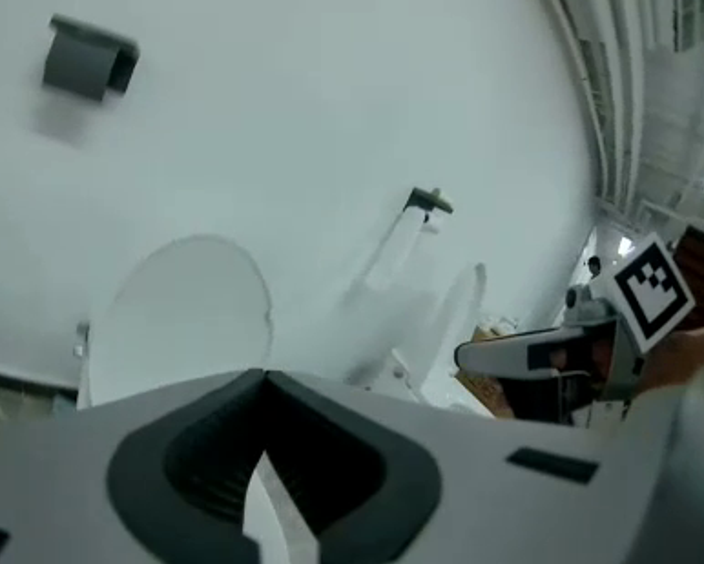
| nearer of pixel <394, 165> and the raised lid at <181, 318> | raised lid at <181, 318> |
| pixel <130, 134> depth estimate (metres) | 0.403 |
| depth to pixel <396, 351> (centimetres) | 117.5 |
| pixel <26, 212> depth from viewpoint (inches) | 12.5 |
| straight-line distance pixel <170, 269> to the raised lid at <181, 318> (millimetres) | 101 |
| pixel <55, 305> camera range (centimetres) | 44.9 |
